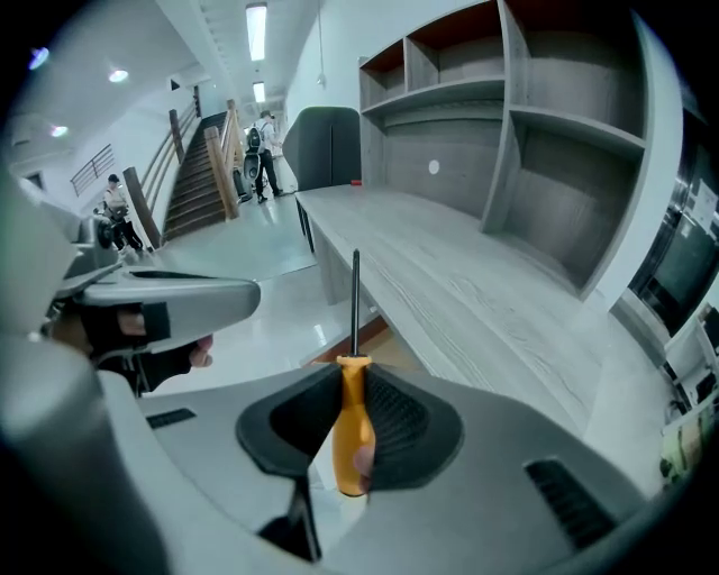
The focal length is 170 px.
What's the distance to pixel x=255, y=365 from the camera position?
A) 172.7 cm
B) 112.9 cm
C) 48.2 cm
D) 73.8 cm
D)
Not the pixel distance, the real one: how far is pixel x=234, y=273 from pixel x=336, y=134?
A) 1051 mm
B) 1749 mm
A)
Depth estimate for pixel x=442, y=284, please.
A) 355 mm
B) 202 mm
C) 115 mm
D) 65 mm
B)
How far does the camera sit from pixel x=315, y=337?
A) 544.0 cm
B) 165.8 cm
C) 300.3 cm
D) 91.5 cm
D)
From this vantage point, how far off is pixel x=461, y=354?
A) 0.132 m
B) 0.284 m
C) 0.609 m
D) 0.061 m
A)
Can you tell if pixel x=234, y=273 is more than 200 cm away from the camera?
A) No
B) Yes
A)
